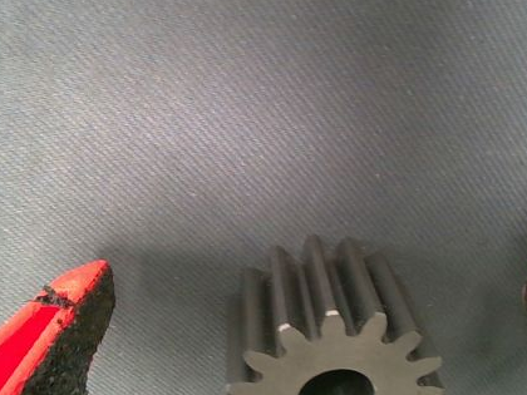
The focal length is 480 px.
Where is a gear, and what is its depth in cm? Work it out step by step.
Pixel: (365, 363)
Edges: (230, 346), (428, 346)
Span in pixels = 428 - 230 = 198 px
True span ~ 3.9 cm
Distance = focal length * true span / span in pixels = 480 * 3.9 / 198 = 9.5 cm
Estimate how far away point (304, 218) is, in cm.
10.5
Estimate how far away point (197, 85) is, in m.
0.09
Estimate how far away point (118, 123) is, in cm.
9.3
